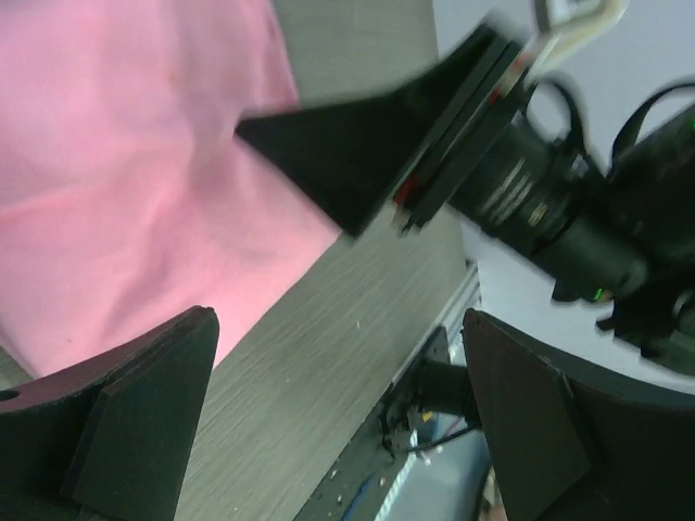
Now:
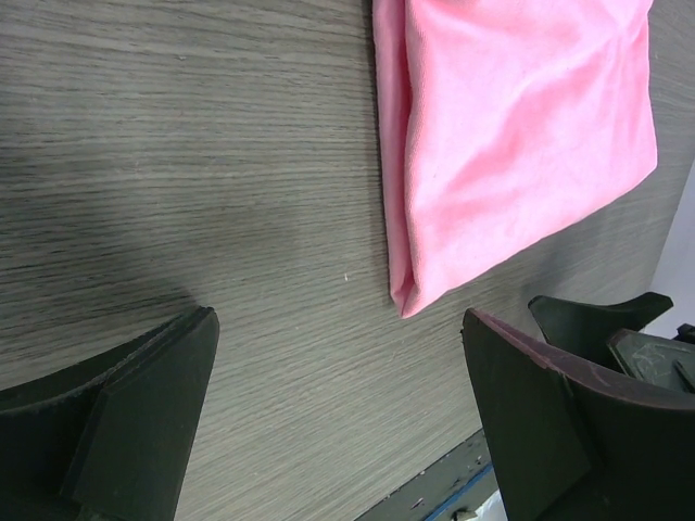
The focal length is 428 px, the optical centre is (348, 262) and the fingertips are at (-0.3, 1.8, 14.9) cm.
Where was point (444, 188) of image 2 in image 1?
[95, 341]
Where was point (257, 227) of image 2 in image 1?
out of view
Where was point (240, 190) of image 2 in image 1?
out of view
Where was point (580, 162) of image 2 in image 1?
[261, 237]
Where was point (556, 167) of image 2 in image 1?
[228, 259]
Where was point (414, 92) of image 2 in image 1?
out of view
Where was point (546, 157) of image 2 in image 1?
[210, 257]
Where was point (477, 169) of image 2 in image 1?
[129, 304]
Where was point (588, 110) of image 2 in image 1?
[247, 190]
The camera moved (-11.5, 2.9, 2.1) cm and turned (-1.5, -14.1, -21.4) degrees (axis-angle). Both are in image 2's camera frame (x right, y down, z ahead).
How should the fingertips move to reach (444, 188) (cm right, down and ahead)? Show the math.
Match in image 1: (95, 341)
Lens distortion: small
With the camera's turn undone = (95, 341) rotated by (1.5, 14.1, 21.4) degrees = (212, 253)
Parallax in x = 212 - 444 = -232 px
Pixels from centre = 212 - 348 = -136 px
Depth = (focal length * move right - pixels from centre * move ahead) / parallax = (428 * (-11.5) - (-136) * 2.1) / (-232) = (-4922 - (-285.6)) / (-232) = -4636.4 / (-232) = 20.0 cm
Right of the camera = (x - centre x) * depth / focal length = (444 - 348) * 20.0 / 428 = 4.5 cm
Down from the camera = (y - centre y) * depth / focal length = (188 - 262) * 20.0 / 428 = -3.5 cm
From the fingertips = (right, down, depth) - fingertips = (4.5, -3.5, 20.0) - (-0.3, 1.8, 14.9) = (4.8, -5.3, 5.1) cm
Is that point where the fingertips would close? no
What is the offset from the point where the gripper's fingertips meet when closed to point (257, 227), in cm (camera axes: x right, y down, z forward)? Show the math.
Match in image 1: out of view, so can't triangulate
Depth ~ 16.0 cm
Right of the camera = (x - centre x) * depth / focal length = (257 - 348) * 16.0 / 428 = -3.4 cm
Down from the camera = (y - centre y) * depth / focal length = (227 - 262) * 16.0 / 428 = -1.3 cm
From the fingertips = (right, down, depth) - fingertips = (-3.4, -1.3, 16.0) - (-0.3, 1.8, 14.9) = (-3.1, -3.1, 1.1) cm
Is that point where the fingertips would close? no
